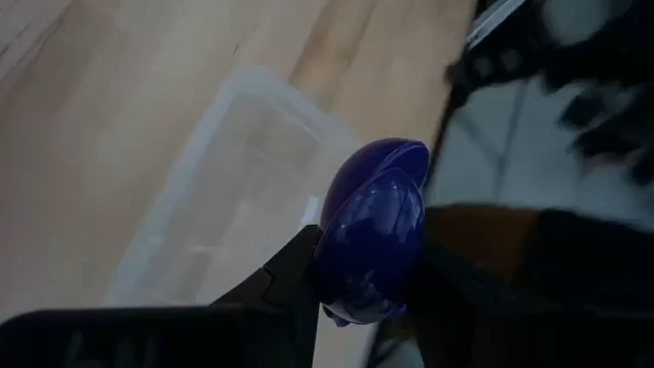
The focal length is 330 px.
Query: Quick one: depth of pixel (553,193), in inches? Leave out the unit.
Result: 74
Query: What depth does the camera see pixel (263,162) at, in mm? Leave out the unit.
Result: 255
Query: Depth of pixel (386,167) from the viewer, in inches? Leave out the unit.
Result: 3
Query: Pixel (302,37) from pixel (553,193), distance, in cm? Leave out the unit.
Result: 206
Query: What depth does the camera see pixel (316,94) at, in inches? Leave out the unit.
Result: 11
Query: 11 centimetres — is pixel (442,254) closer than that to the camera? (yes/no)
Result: yes
